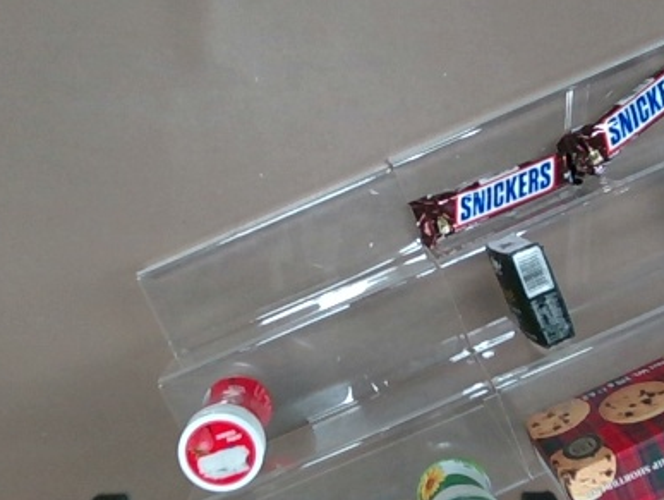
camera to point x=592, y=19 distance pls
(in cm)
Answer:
56.3 cm
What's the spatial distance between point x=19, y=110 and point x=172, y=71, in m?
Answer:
0.126 m
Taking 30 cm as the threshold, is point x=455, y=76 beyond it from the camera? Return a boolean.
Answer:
True
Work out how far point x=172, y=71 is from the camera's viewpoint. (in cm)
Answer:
56.9 cm
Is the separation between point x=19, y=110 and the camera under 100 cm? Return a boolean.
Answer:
True
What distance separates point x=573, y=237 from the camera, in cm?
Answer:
58.4 cm
